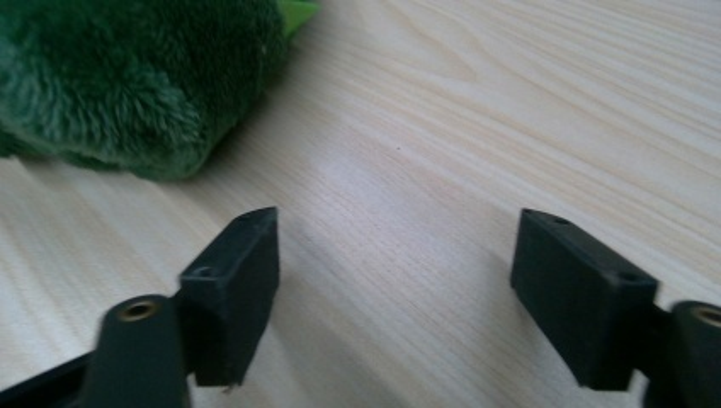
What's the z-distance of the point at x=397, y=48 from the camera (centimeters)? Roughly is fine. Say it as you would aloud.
Sixteen centimetres
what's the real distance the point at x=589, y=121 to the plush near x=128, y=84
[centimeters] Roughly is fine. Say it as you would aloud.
Fifteen centimetres
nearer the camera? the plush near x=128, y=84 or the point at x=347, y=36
The plush near x=128, y=84
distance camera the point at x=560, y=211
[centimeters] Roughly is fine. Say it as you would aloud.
Twelve centimetres
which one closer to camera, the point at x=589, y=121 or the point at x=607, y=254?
The point at x=607, y=254
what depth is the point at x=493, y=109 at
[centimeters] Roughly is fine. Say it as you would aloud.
Fourteen centimetres
